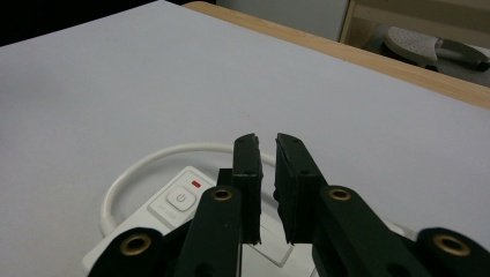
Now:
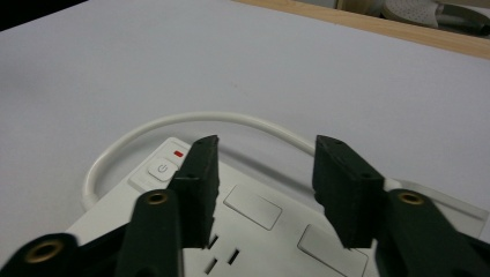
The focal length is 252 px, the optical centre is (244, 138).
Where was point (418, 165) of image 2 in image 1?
[418, 209]
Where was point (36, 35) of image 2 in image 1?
[58, 48]
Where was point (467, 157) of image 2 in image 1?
[463, 204]
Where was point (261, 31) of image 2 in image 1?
[273, 62]
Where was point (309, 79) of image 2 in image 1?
[317, 114]
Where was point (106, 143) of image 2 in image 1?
[123, 164]
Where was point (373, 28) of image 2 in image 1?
[378, 66]
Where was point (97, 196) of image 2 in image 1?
[115, 219]
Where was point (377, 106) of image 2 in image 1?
[380, 147]
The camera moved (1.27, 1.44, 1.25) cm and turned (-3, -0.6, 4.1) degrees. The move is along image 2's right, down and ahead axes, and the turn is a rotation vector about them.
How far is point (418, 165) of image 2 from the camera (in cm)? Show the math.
Match in image 1: (418, 209)
Lens distortion: small
Without the rotation = (418, 209) rotated by (3, 0.6, -4.1) degrees = (424, 183)
Disparity in y = 183 - 165 = 18 px
Pixels from centre = 183 - 138 = 45 px
Depth = (focal length × move down - pixels from centre × move ahead) / disparity = (252 × 1.44 - 45 × 1.25) / 18 = (362.88 - 56.25) / 18 = 306.63 / 18 = 17.0 cm
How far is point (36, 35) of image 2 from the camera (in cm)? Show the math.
Match in image 1: (58, 48)
Lens distortion: small
Without the rotation = (58, 48) rotated by (3, 0.6, -4.1) degrees = (52, 47)
Disparity in x = 52 - 36 = 16 px
Pixels from centre = 52 - 244 = -192 px
Depth = (focal length × move right - pixels from centre × move ahead) / disparity = (252 × 1.27 - (-192) × 1.25) / 16 = (320.04 - (-240)) / 16 = 560.04 / 16 = 35.0 cm
